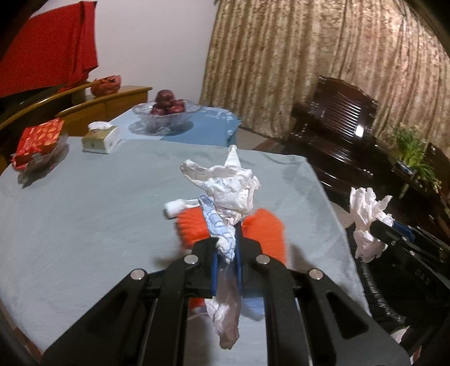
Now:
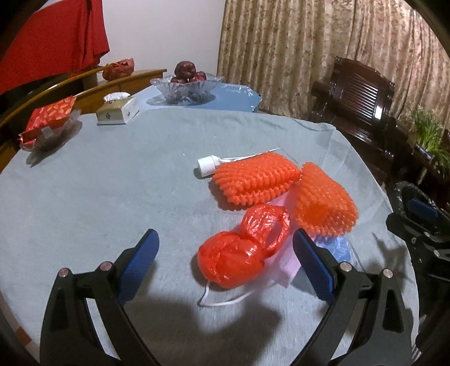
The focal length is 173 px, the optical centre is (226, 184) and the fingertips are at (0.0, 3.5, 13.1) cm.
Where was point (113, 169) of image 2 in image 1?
[96, 203]
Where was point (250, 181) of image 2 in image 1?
[204, 229]
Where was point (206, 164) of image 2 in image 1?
[172, 208]
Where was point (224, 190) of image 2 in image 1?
[184, 234]
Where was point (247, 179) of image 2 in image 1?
[202, 227]
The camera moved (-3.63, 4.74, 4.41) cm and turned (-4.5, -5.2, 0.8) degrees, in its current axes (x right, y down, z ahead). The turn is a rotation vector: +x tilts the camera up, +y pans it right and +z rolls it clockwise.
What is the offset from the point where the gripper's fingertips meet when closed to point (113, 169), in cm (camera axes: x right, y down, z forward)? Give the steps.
Same point in image 1: (96, 203)
Lens distortion: too large to triangulate
Estimated depth ≈ 26.0 cm
Right of the camera ≈ -20.1 cm
Down from the camera ≈ -2.8 cm
From the fingertips = (right, down, depth) - fingertips = (-20.1, -2.8, 26.0) - (0.0, 3.5, 13.1) = (-20.1, -6.3, 12.9) cm
Would closing now pinch that exact spot? no
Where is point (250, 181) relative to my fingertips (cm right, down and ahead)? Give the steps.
Same point in image 1: (204, 229)
Lens distortion: small
Without the rotation = (204, 229) rotated by (4.5, 5.2, -0.8) degrees = (221, 215)
Disparity in y = 215 - 181 = 34 px
Pixels from centre = 215 - 184 = 31 px
Depth = (focal length * move down - pixels from centre * move ahead) / disparity = (173 * 4.74 - 31 * 4.41) / 34 = (820.02 - 136.71) / 34 = 683.31 / 34 = 20.1 cm
Right of the camera = (x - centre x) * depth / focal length = (250 - 226) * 20.1 / 173 = 2.8 cm
Down from the camera = (y - centre y) * depth / focal length = (181 - 184) * 20.1 / 173 = -0.3 cm
From the fingertips = (right, down, depth) - fingertips = (2.8, -0.3, 20.1) - (0.0, 3.5, 13.1) = (2.8, -3.8, 7.0) cm
Would closing now pinch that exact spot? no
